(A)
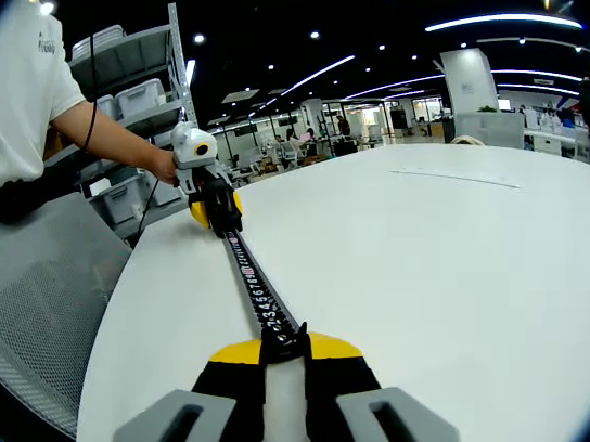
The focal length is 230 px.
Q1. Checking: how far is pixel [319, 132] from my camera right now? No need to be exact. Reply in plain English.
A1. 5.4 metres.

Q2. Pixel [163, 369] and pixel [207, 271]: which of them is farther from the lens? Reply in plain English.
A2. Pixel [207, 271] sits farther back.

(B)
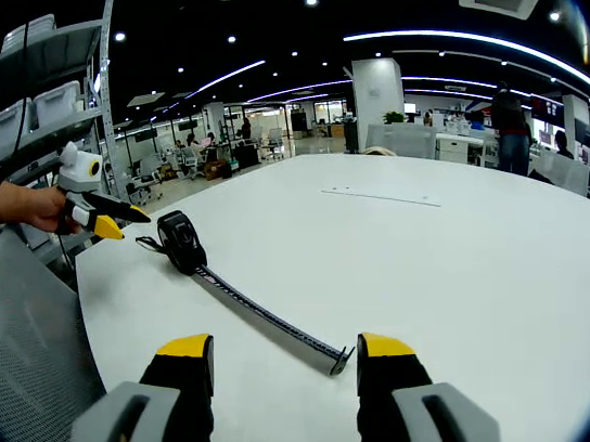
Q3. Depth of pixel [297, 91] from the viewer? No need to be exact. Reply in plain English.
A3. 5.2 metres from the camera.

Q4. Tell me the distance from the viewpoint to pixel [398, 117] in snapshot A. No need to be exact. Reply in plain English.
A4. It's 5.0 metres away.

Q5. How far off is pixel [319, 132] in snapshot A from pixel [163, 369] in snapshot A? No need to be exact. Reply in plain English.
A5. 5.9 metres or so.

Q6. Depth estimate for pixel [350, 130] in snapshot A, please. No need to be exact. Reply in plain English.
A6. Around 5.2 metres.

